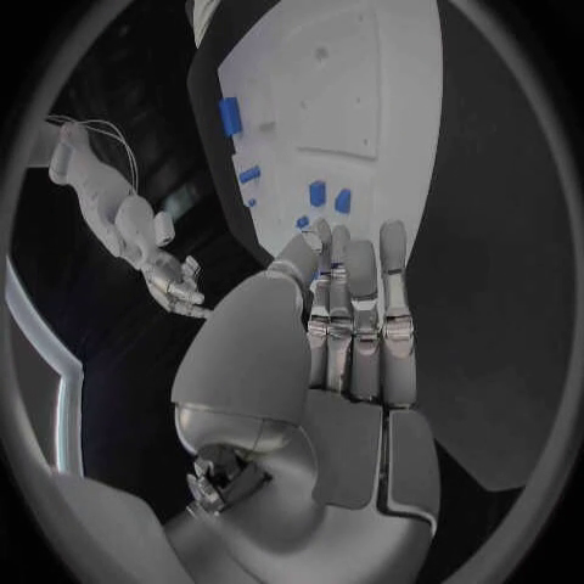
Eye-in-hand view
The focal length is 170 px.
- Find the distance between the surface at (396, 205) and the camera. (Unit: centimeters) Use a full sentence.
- The surface at (396, 205) lies at roughly 12.5 centimeters from the camera.
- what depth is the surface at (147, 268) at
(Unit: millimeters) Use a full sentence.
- From where the picture was taken, the surface at (147, 268) is about 225 millimeters away.
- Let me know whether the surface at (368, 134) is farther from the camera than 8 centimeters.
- Yes.
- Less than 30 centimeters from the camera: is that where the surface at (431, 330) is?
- Yes.
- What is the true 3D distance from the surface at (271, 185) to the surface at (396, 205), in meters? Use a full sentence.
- The Euclidean distance from the surface at (271, 185) to the surface at (396, 205) measures 0.199 meters.
